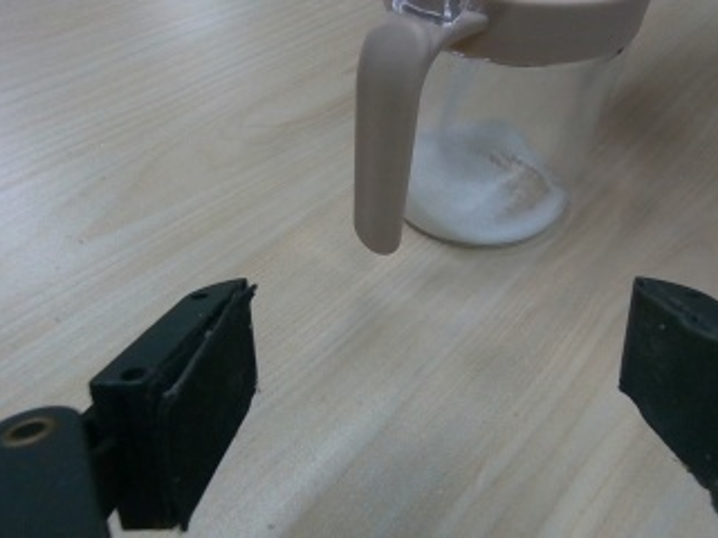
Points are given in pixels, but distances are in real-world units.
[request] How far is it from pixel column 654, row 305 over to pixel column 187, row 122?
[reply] ~9.0 in
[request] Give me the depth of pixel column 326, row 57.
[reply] ~11.3 in
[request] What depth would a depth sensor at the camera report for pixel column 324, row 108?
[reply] ~10.0 in
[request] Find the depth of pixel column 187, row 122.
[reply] ~9.7 in
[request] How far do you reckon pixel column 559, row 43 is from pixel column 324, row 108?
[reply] ~5.9 in
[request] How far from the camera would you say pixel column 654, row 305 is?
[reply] ~3.1 in
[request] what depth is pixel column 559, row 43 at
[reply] ~4.9 in
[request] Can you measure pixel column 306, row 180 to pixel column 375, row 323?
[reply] ~3.2 in
